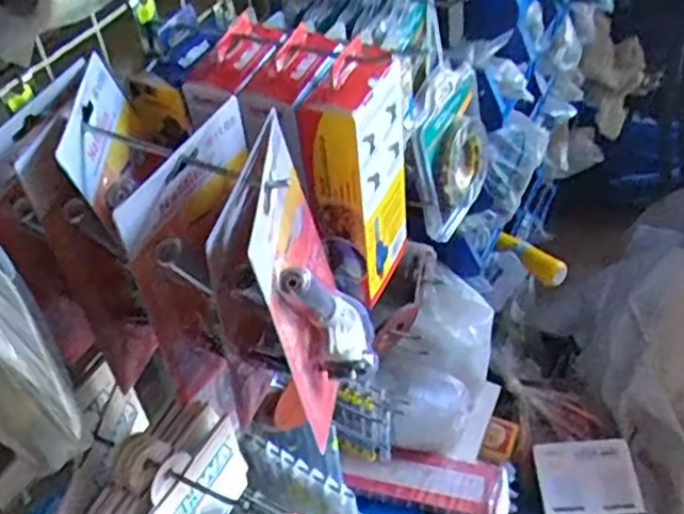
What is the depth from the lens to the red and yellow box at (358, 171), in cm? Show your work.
Opposite edges: (362, 40), (370, 306)
True span across the line of sight ~ 21.2 cm
Span in pixels = sqrt((370 - 362)**2 + (306 - 40)**2) = 266 px
Focal length ~ 690 px
Depth = focal length * true span / span in pixels = 690 * 21.2 / 266 = 55.0 cm
